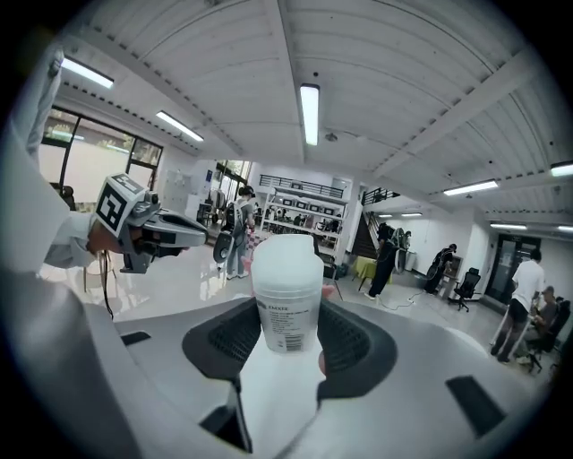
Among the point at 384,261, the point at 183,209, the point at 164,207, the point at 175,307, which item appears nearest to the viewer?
the point at 175,307

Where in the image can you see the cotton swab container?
(287,290)

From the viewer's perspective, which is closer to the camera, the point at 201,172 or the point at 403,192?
the point at 403,192

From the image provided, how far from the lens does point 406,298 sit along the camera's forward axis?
255.4 cm

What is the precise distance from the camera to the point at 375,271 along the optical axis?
8.166 ft

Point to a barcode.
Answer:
(294,342)

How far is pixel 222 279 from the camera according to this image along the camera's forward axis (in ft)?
7.092

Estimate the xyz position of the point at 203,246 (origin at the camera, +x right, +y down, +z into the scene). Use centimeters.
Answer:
(-230.9, 39.1, 327.6)

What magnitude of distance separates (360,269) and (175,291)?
3.438 meters

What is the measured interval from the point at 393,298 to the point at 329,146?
3736 millimetres

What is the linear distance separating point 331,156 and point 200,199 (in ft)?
15.814

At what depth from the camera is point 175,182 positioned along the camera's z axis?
324.6cm

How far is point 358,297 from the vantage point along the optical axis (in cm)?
244.9

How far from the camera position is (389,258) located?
222.8 centimetres

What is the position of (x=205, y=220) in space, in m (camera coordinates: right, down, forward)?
(-3.499, -0.472, 5.097)

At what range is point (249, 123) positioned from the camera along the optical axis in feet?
7.466

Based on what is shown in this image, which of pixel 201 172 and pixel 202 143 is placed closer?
pixel 202 143

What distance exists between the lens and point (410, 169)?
2.326m

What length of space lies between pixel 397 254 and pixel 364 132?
87.87 inches
